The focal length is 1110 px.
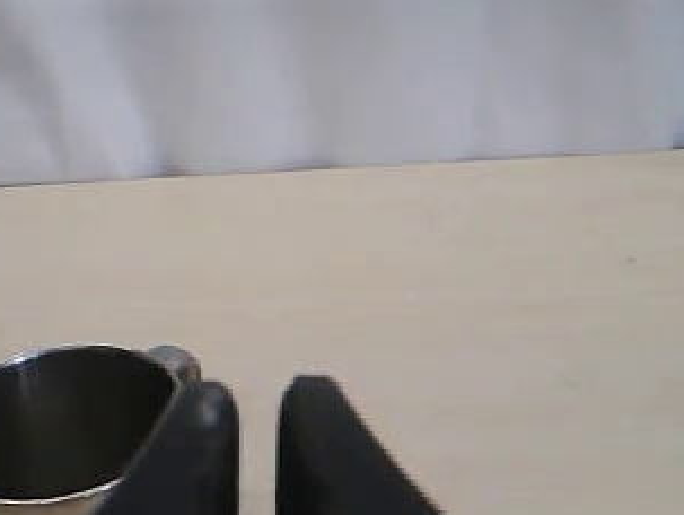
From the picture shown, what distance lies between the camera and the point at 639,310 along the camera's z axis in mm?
567

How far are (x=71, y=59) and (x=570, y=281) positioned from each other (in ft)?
1.062

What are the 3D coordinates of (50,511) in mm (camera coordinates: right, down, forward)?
(-86, 75, 326)

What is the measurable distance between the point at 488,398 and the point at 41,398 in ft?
0.664

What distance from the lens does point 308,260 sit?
618mm

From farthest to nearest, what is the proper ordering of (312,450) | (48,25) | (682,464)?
(48,25) → (682,464) → (312,450)

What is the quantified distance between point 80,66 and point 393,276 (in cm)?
24.1

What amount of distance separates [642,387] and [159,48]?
34.5 cm

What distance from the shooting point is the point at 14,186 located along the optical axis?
28.24 inches

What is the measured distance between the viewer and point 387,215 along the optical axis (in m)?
0.667

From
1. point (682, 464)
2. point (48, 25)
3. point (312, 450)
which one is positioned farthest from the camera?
point (48, 25)

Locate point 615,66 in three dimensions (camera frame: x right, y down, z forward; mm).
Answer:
(164, -116, 694)

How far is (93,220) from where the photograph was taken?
2.201 ft

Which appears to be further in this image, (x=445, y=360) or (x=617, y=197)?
(x=617, y=197)

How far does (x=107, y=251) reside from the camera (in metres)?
0.635

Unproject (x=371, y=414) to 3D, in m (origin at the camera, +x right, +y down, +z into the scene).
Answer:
(0.012, 0.068, 0.492)

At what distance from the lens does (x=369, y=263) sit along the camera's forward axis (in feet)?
2.015

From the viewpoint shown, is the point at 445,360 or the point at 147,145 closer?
the point at 445,360

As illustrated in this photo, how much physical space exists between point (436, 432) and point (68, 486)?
6.22 inches

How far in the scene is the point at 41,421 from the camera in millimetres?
401

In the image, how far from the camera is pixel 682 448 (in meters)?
0.473

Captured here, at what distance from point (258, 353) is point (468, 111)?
0.815 feet

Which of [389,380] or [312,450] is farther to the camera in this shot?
[389,380]
